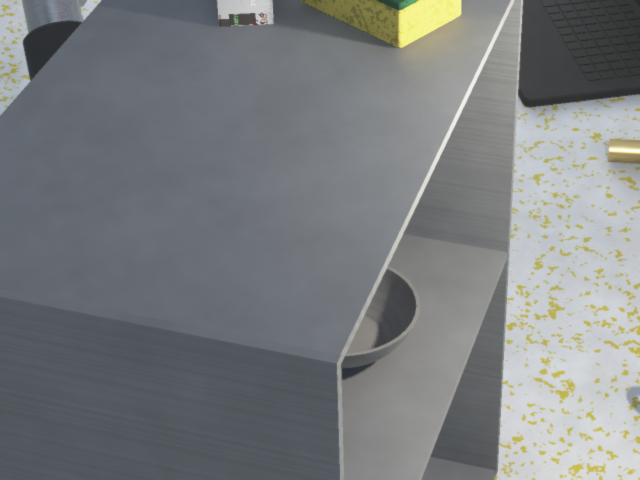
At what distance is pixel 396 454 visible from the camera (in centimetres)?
116.3

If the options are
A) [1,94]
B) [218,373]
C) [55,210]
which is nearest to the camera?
[218,373]

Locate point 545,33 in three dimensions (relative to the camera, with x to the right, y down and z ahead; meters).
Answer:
(0.290, -0.265, 2.111)

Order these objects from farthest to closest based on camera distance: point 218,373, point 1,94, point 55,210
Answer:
point 1,94 > point 55,210 > point 218,373

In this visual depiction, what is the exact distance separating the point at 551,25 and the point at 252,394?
1325 millimetres

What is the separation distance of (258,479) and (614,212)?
0.968m

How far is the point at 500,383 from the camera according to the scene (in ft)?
4.702

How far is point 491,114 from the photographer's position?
1272 millimetres

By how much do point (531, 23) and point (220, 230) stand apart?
124.9 centimetres

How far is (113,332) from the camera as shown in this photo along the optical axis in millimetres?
903

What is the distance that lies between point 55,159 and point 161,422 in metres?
0.193

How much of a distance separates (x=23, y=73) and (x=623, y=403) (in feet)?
3.021

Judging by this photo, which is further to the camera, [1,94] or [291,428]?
[1,94]

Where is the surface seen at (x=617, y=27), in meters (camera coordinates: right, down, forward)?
(0.383, -0.274, 2.116)

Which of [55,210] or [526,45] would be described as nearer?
[55,210]

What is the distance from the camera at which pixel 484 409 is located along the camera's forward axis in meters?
1.457

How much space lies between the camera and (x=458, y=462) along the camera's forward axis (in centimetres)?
150.7

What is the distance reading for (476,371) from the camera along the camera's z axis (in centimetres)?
143.4

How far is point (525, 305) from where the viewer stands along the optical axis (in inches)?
66.72

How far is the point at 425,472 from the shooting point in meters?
1.498

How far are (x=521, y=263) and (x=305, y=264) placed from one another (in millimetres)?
849

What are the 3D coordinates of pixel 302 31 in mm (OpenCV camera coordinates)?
(-12, -145, 1142)
